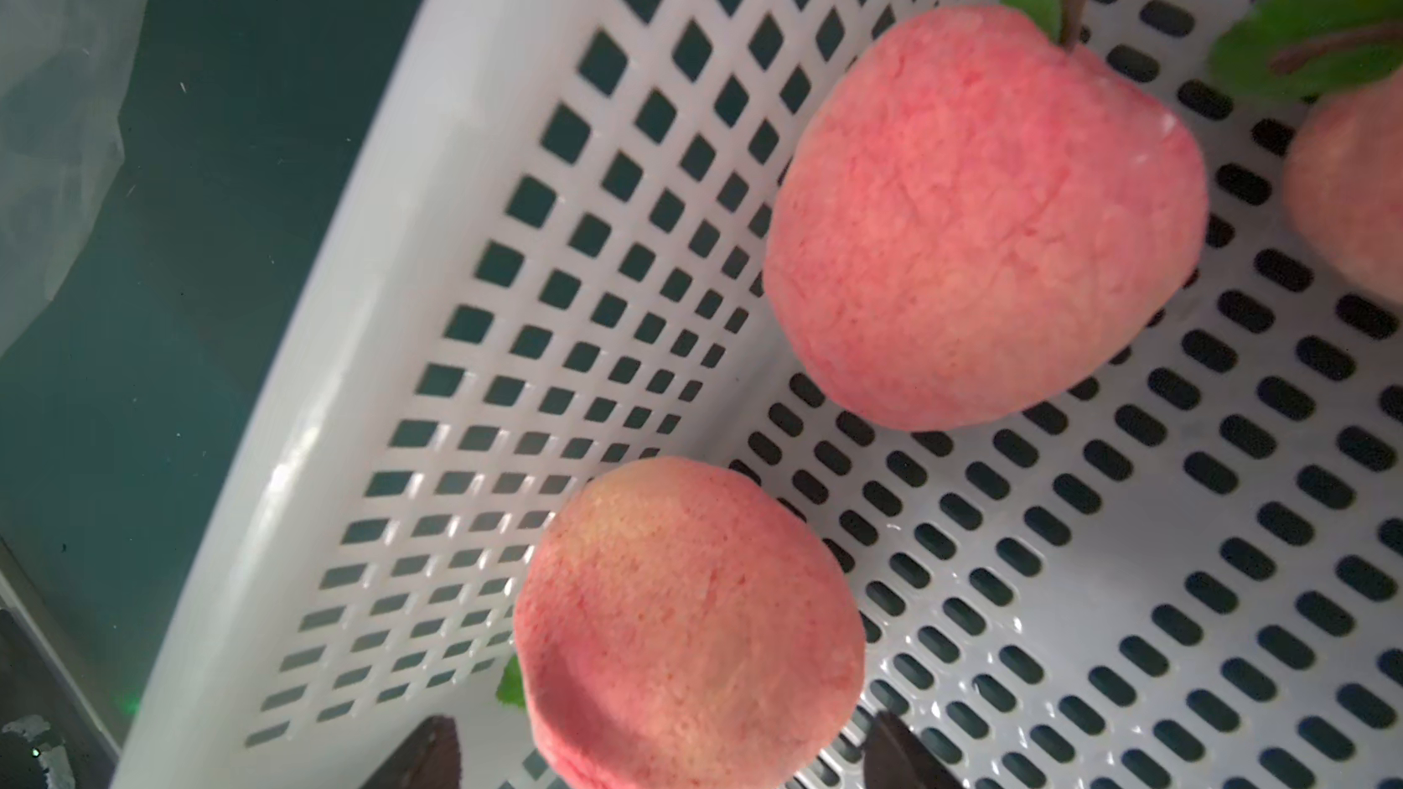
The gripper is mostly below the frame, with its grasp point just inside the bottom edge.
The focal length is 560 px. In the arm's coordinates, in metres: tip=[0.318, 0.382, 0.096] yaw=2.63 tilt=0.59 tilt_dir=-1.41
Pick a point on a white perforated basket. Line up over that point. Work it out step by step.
White perforated basket: at (1137, 570)
Spot straight below the gripper: (654, 750)
Offset right in the image ≈ 0.089 m
Offset up in the image ≈ 0.020 m
Image right, in the arm's axes = (cos(yaw), sin(yaw)) = (cos(2.63), sin(2.63)) = (-0.872, 0.490)
Image up, in the arm's axes = (-sin(yaw), cos(yaw)) = (-0.490, -0.872)
Move = offset right × image right + offset up × image up = 0.089 × (-0.872, 0.490) + 0.020 × (-0.490, -0.872) = (-0.087, 0.026) m
Goal = tip + move = (0.318, 0.382) + (-0.087, 0.026) = (0.231, 0.408) m
Length of the move = √((-0.087)² + 0.026²) = 0.091 m
Lined up to begin with (within 0.02 m)? 0.091 ≥ 0.02, so no
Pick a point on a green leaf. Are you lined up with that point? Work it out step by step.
Green leaf: at (1316, 38)
Spot straight below the gripper: (654, 750)
Offset right in the image ≈ 0.111 m
Offset up in the image ≈ 0.122 m
Image right, in the arm's axes = (cos(yaw), sin(yaw)) = (cos(2.63), sin(2.63)) = (-0.872, 0.490)
Image up, in the arm's axes = (-sin(yaw), cos(yaw)) = (-0.490, -0.872)
Move = offset right × image right + offset up × image up = 0.111 × (-0.872, 0.490) + 0.122 × (-0.490, -0.872) = (-0.157, -0.052) m
Goal = tip + move = (0.318, 0.382) + (-0.157, -0.052) = (0.161, 0.330) m
Length of the move = √((-0.157)² + (-0.052)²) = 0.165 m
Lined up (within 0.02 m)? 0.165 ≥ 0.02, so no
